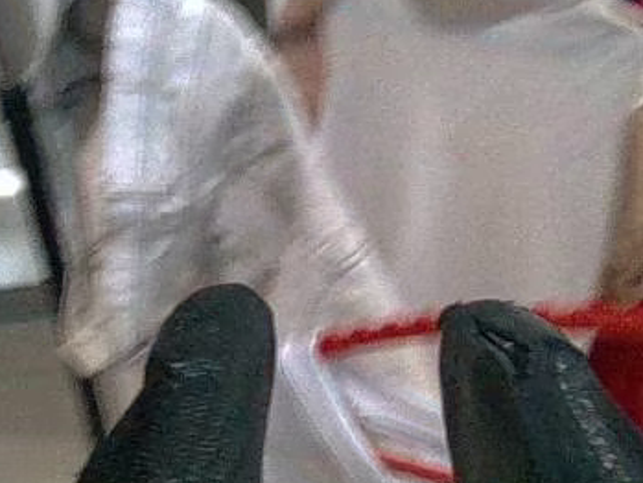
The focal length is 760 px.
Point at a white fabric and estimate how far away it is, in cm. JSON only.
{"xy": [483, 96], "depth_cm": 62.5}
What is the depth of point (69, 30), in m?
0.639
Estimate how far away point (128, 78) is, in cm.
53.9
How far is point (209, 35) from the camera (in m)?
0.522
